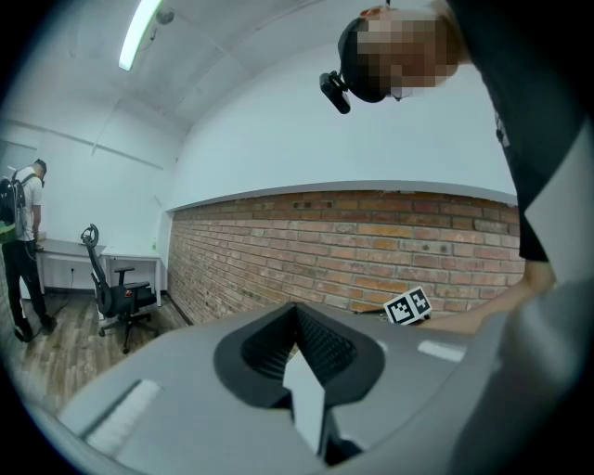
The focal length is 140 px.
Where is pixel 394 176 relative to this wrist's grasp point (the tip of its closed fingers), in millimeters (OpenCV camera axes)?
(347, -267, 307)

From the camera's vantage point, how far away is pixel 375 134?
45.5 centimetres

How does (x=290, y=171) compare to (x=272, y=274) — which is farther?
(x=272, y=274)

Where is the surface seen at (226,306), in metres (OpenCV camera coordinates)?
(-0.516, 0.531, 0.935)

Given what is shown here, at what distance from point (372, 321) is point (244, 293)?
36.91 inches

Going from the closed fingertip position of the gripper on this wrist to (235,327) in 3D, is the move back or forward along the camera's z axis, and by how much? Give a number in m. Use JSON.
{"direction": "back", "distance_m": 0.044}

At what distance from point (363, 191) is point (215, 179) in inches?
40.31

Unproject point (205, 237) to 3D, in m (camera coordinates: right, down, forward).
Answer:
(-0.835, 0.005, 1.177)

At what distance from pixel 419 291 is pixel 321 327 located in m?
0.316

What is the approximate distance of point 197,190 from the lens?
3.639 ft

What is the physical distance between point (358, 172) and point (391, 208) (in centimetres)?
21.9

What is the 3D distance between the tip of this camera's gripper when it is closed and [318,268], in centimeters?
56.5

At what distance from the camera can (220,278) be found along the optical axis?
99.9 centimetres

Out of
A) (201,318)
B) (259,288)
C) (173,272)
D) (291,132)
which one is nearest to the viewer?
(291,132)

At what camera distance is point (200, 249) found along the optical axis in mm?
1208

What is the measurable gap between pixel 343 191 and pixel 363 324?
2.167ft

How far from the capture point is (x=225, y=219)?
1052 millimetres

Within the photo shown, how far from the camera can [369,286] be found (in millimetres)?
539

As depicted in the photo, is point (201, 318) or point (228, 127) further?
point (201, 318)

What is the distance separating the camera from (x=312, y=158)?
0.582 meters

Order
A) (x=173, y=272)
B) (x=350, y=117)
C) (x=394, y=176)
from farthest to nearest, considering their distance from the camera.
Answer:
(x=173, y=272), (x=350, y=117), (x=394, y=176)

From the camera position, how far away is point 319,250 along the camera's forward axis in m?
0.666

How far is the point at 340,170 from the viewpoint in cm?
51.7

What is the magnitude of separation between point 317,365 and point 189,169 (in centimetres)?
199.3

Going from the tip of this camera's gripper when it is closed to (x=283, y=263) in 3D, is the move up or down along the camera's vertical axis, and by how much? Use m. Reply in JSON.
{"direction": "down", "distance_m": 0.096}

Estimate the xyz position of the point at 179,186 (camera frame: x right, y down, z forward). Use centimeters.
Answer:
(-148.1, -64.9, 143.9)

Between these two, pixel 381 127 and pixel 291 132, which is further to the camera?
pixel 291 132
